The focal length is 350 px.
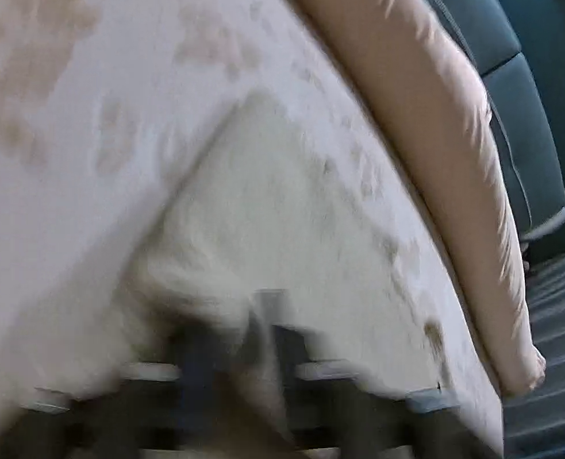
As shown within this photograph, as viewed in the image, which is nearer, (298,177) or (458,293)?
(298,177)

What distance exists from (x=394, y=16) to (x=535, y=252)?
2032 millimetres

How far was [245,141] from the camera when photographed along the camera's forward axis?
0.21m

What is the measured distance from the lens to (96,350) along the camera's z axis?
0.10 meters

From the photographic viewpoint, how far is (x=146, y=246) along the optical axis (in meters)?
0.14

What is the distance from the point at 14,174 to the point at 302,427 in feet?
0.38

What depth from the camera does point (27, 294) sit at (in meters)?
0.09

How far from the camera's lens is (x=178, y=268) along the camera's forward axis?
0.14 meters

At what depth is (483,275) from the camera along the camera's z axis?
0.70 meters

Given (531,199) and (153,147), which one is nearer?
(153,147)

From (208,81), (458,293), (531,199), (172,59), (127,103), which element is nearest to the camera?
(127,103)

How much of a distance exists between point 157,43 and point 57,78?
80 millimetres

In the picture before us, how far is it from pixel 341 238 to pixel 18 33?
0.24 metres

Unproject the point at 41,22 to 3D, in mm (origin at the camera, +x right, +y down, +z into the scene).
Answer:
(-108, -96, 115)

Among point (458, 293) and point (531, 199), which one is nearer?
point (458, 293)

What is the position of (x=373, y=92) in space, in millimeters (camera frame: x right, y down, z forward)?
(154, -223, 547)

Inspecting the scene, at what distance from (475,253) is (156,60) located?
0.71m

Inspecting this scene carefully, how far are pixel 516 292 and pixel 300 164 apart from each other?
76.2 centimetres

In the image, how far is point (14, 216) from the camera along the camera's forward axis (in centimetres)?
9.3

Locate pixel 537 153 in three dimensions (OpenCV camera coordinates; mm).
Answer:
(1299, -358, 1429)

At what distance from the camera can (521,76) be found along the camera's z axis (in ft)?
4.18

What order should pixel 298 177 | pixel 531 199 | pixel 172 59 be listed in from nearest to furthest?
pixel 172 59 → pixel 298 177 → pixel 531 199

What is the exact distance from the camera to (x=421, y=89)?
529 millimetres
